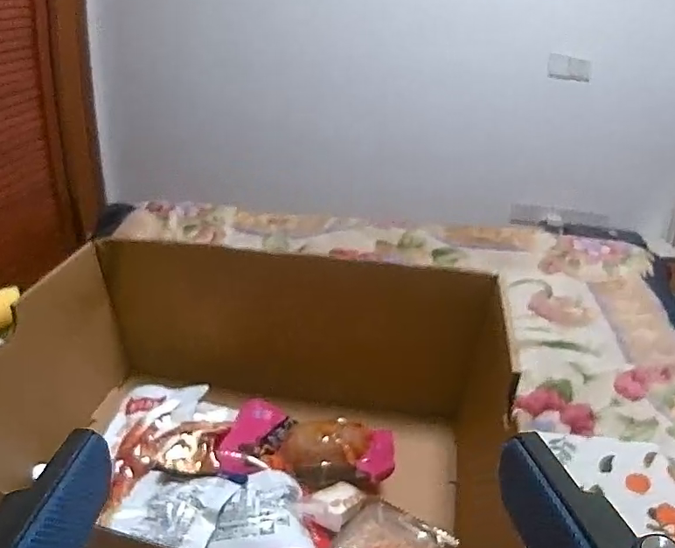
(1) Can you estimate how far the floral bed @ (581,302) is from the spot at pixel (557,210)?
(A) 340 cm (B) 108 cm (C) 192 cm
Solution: B
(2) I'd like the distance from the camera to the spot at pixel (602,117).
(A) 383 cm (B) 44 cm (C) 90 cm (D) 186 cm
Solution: D
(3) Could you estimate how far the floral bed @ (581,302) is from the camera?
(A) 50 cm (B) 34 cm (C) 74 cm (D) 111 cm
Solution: D
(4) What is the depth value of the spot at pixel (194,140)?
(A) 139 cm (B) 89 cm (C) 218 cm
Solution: C
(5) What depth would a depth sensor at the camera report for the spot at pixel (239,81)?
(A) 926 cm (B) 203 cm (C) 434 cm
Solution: B
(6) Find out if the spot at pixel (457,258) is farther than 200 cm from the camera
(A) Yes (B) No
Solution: B
